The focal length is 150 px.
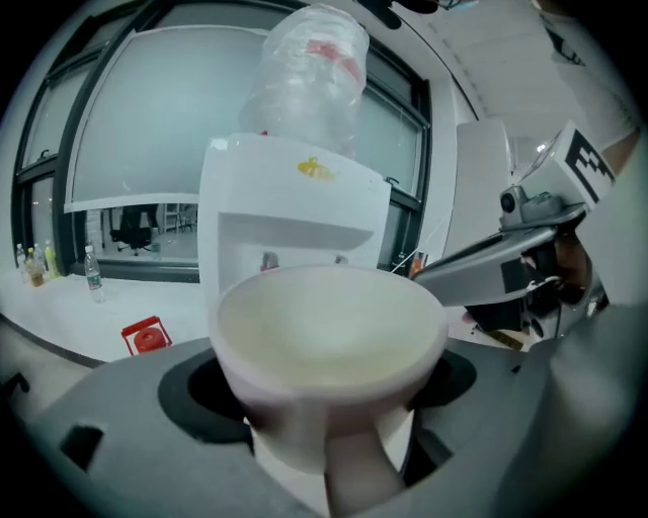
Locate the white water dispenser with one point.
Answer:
[295,218]

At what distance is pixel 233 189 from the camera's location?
0.495 feet

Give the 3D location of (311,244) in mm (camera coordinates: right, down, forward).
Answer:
(-19, -21, 226)

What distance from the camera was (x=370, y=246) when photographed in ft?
0.871

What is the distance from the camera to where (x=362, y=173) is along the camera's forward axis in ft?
0.705

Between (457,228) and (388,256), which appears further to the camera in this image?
(388,256)

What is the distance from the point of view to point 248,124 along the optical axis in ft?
0.690

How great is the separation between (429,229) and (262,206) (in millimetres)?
1362

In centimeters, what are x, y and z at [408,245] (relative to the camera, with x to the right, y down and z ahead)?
(76.5, -11.9, 128.2)

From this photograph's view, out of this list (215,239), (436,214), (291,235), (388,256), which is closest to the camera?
(215,239)

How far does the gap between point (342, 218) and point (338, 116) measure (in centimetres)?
21.3

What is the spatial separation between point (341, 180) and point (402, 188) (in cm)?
118.8

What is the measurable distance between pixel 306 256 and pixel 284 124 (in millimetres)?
229

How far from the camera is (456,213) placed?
925 millimetres

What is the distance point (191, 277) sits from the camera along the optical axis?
0.597m

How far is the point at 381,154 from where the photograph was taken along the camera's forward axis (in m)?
0.939

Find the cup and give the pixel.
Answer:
[329, 335]

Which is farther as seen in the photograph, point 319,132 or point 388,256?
point 388,256

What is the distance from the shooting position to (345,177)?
0.204 metres
